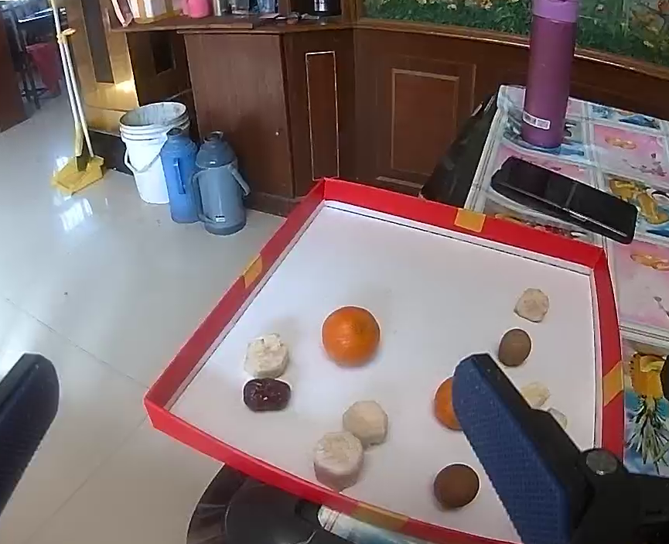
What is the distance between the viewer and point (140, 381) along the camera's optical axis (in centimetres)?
121.6

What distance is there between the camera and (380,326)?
0.321 meters

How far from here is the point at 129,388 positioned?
1196 millimetres

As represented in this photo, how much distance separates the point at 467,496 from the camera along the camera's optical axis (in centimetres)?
21.8

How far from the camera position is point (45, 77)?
10.004 feet

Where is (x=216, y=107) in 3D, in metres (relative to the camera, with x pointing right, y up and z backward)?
(-0.430, 0.614, -1.659)

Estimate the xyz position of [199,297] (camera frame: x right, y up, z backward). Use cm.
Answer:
(-43.0, -8.6, -148.9)

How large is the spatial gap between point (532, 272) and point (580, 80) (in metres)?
1.152

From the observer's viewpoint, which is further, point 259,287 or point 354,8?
point 354,8

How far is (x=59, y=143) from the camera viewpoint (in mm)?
2495

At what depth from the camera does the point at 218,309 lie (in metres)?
0.292

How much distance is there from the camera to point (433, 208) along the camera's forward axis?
0.397 m

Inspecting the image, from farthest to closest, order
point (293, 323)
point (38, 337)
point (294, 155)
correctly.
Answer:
1. point (294, 155)
2. point (38, 337)
3. point (293, 323)

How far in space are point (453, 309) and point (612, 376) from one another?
0.418ft

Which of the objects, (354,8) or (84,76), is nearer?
(354,8)

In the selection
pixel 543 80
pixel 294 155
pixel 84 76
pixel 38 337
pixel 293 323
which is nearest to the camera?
pixel 293 323

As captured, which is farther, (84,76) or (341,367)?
(84,76)

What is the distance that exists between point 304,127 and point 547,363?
144.9cm

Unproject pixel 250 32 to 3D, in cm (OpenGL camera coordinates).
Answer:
(-25.5, 78.0, -139.9)

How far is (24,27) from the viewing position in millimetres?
2799

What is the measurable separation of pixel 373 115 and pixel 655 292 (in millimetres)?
1367

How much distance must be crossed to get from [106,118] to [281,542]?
2268 millimetres

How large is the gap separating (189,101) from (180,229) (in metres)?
0.587
